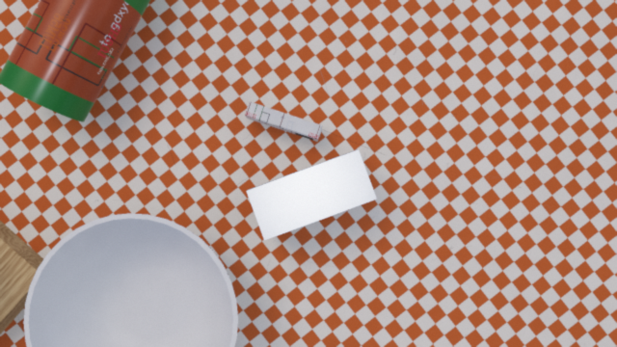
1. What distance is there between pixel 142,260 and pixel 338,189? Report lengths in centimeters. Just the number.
15.1
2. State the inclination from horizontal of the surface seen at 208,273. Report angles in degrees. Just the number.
46
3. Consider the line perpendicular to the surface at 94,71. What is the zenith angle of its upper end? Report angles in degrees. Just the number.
70
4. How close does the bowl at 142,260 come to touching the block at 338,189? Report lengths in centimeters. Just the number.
3.0
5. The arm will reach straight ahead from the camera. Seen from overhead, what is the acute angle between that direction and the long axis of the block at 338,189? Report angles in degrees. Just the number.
69
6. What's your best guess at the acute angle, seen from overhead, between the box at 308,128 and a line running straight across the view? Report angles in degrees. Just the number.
18
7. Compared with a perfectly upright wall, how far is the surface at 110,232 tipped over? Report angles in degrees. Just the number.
29
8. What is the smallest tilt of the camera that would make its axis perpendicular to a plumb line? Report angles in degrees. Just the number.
89
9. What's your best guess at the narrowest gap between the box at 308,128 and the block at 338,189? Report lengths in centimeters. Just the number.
1.6
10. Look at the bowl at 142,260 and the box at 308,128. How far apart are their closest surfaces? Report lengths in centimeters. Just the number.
8.6
